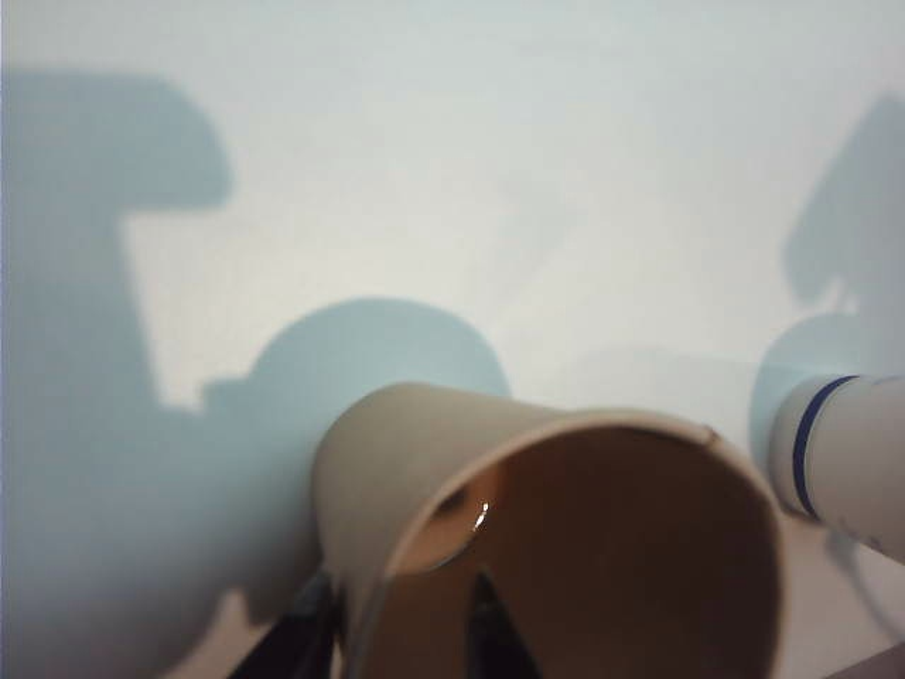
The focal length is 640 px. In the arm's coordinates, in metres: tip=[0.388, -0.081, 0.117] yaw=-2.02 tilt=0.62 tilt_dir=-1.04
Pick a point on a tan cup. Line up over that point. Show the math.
Tan cup: pixel (620, 529)
Going straight down, the gripper lands at: (331, 499)
Error right in the image ≈ 0.059 m
Error up in the image ≈ -0.004 m
Image right, in the arm's axes = (cos(yaw), sin(yaw)) = (cos(-2.02), sin(-2.02)) = (-0.434, -0.901)
Image up, in the arm's axes = (-sin(yaw), cos(yaw)) = (0.901, -0.434)
Move = error right × image right + error up × image up = 0.059 × (-0.434, -0.901) + (-0.004) × (0.901, -0.434) = (-0.029, -0.051) m
Goal = tip + move = (0.388, -0.081) + (-0.029, -0.051) = (0.359, -0.132) m
Distance to move = √((-0.029)² + (-0.051)²) = 0.059 m
Lined up before moving (within 0.02 m)? 0.059 ≥ 0.02, so no
